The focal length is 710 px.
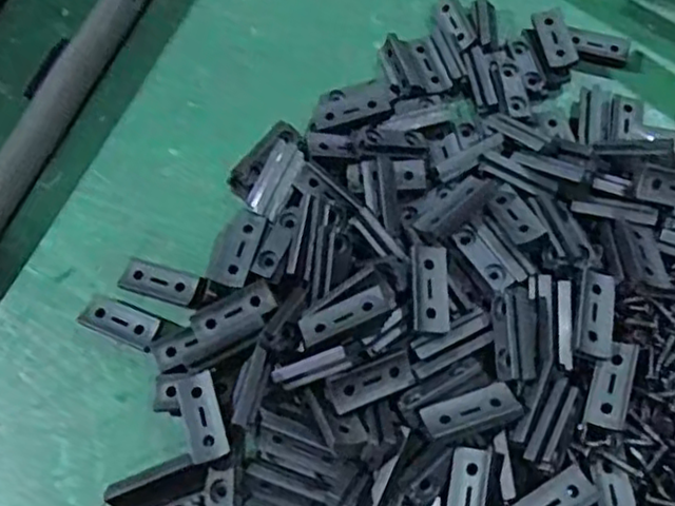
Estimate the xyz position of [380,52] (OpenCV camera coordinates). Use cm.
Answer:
(2.2, -10.3, 36.5)

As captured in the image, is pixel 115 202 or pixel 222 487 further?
pixel 115 202

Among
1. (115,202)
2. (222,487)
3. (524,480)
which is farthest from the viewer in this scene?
(115,202)

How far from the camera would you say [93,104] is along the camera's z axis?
0.37 m

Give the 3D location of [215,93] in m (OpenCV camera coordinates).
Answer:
(-0.062, -0.082, 0.368)

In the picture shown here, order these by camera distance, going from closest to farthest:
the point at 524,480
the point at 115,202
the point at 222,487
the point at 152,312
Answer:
the point at 524,480, the point at 222,487, the point at 152,312, the point at 115,202

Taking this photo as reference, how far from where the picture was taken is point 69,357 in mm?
311

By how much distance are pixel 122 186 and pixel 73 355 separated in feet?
0.28

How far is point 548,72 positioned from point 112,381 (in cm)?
24.9

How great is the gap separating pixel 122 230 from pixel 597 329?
0.712ft

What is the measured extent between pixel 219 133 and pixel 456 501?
210 mm

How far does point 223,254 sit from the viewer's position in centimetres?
31.1

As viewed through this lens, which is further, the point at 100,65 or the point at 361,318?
the point at 100,65

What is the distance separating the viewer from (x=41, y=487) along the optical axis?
0.29m

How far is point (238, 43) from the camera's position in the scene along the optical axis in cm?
37.9

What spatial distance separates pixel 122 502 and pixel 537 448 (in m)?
0.15

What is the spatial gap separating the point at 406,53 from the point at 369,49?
25 millimetres

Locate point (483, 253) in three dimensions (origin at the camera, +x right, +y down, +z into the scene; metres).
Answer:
(0.060, 0.000, 0.289)

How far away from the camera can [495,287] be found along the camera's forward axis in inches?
11.08

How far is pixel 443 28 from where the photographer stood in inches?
14.29

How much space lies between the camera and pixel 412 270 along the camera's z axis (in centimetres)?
27.8

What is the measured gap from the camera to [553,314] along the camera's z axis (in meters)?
0.27

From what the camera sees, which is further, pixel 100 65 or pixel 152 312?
pixel 100 65
